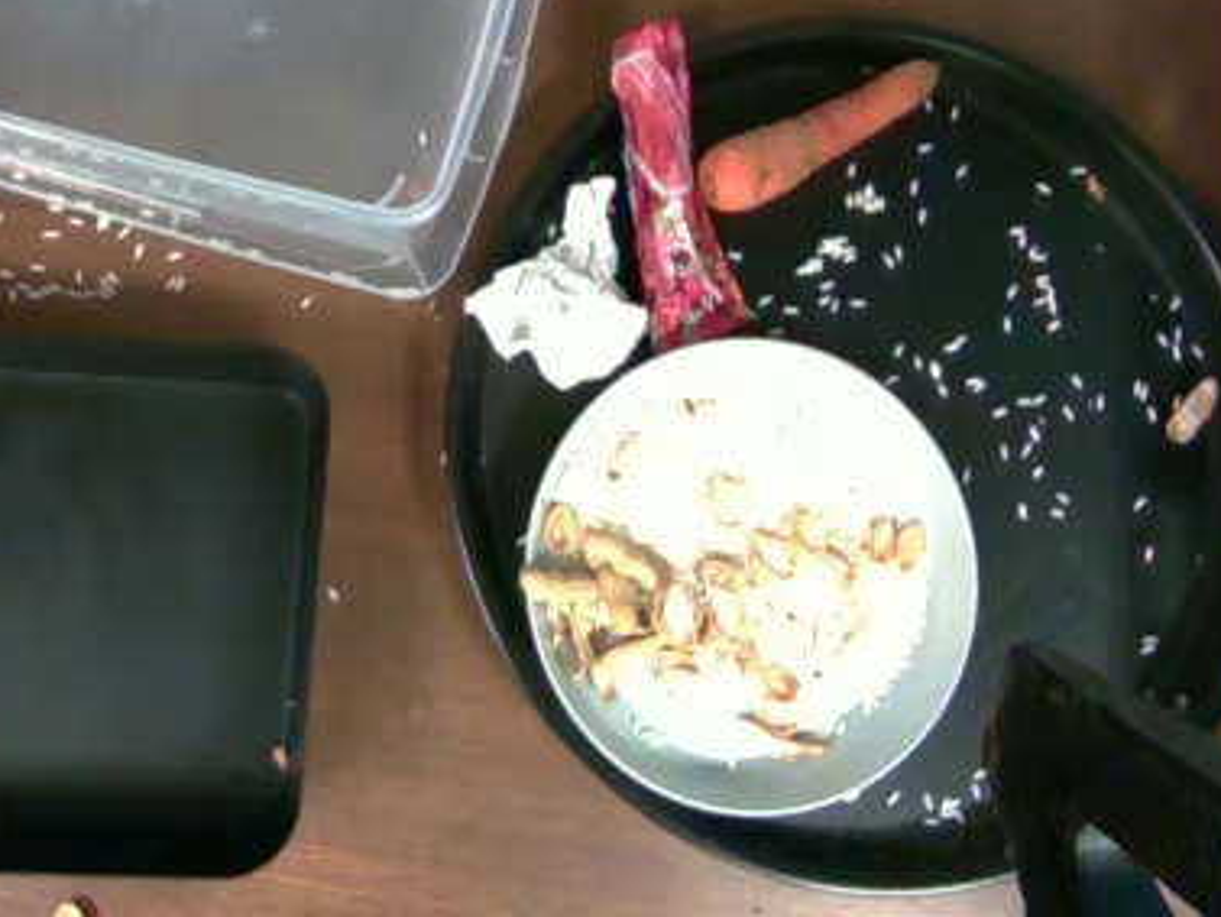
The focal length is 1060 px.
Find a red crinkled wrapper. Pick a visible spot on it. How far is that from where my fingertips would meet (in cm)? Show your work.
Where the fingertips would meet: at (477, 707), depth ~ 9.5 cm
Red crinkled wrapper: at (697, 306), depth ~ 43.9 cm
Forward = object depth - fingertip depth = 43.9 - 9.5 = 34.4 cm
Right of the fingertips ~ 8.8 cm
Down from the fingertips ~ -4.6 cm
Straight-line distance = sqrt(forward**2 + right**2 + down**2) = sqrt(34.4**2 + 8.8**2 + (-4.6)**2) = 35.8 cm
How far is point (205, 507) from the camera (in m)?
0.42
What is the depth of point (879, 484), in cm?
44.1
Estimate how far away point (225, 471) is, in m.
0.42
